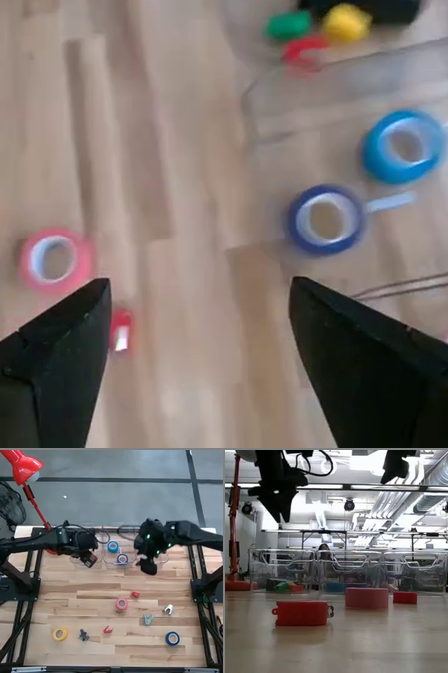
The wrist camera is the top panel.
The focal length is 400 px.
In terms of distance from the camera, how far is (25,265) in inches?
13.68

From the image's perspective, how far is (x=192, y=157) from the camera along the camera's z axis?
1.309ft

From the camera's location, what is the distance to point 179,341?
14.40 inches

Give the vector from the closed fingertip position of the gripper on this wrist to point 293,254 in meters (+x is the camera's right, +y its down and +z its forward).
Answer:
(0.067, 0.010, 0.274)

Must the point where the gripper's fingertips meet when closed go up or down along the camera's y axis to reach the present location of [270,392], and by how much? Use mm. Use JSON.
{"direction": "down", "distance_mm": 130}

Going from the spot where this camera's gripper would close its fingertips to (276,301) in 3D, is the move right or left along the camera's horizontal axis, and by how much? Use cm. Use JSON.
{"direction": "right", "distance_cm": 5.2}

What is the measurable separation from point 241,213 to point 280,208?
3.8 cm

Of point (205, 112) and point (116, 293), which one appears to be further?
point (205, 112)

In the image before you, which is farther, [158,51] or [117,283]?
[158,51]

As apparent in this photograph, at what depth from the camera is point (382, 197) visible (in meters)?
0.396

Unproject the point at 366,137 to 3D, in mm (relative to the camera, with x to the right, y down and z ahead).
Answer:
(128, -79, 388)

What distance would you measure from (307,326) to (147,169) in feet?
1.055

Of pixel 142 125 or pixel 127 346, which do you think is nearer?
pixel 127 346

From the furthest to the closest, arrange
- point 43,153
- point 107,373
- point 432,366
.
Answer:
point 43,153, point 107,373, point 432,366

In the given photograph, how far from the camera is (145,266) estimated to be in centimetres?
37.7

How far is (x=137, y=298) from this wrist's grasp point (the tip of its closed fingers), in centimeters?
27.8

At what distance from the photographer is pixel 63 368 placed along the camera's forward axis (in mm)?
66

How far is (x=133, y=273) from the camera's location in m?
0.375

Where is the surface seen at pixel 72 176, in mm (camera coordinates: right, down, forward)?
(-153, -49, 391)

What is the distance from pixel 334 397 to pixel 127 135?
0.359 m

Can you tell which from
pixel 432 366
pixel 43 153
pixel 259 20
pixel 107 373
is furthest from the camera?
pixel 259 20

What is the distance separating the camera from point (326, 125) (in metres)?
0.409

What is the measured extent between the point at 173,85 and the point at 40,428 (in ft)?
1.302

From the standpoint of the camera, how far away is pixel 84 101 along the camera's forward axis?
0.406m

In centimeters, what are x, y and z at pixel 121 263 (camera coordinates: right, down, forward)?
(-9.9, 3.8, 37.7)

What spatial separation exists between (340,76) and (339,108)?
0.035 metres

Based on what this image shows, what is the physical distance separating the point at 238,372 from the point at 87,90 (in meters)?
0.318
